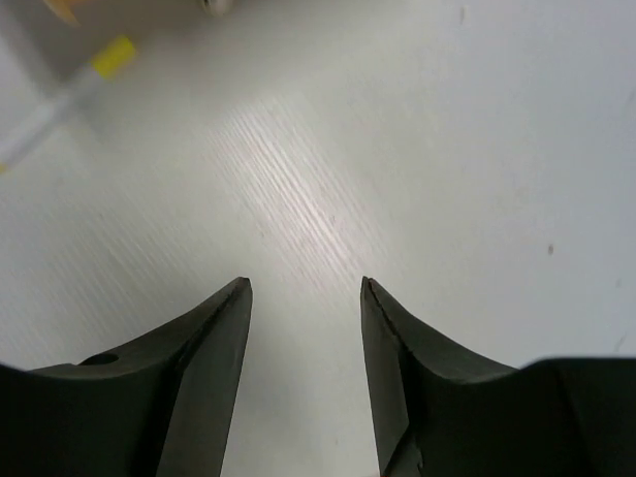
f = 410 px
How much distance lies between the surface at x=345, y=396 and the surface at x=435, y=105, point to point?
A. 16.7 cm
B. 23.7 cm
B. 23.7 cm
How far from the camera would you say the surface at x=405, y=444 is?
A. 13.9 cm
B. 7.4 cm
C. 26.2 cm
B. 7.4 cm
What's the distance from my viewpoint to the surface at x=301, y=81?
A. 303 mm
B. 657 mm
A. 303 mm
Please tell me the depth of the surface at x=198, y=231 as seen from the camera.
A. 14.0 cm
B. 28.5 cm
B. 28.5 cm
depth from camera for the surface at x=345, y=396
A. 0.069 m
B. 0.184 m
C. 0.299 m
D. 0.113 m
C. 0.299 m
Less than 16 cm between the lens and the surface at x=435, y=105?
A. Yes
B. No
B. No
